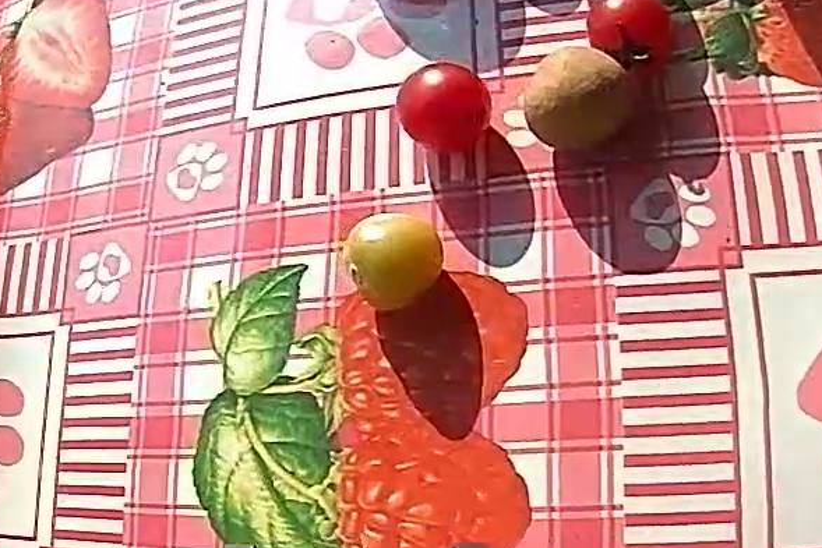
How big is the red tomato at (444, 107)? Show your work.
Physical size ~ 2.3 cm
Edges: (397, 107), (490, 107)
Size in pixels = 490 - 397 = 93 px
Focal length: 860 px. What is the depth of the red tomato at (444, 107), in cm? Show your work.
Distance = focal length * physical size / size in pixels = 860 * 2.3 / 93 = 21.3 cm
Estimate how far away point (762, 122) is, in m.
0.182
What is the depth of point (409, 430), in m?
0.198
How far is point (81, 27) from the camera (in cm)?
27.3
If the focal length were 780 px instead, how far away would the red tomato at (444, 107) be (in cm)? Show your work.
Distance = focal length * physical size / size in pixels = 780 * 2.3 / 93 = 19.3 cm
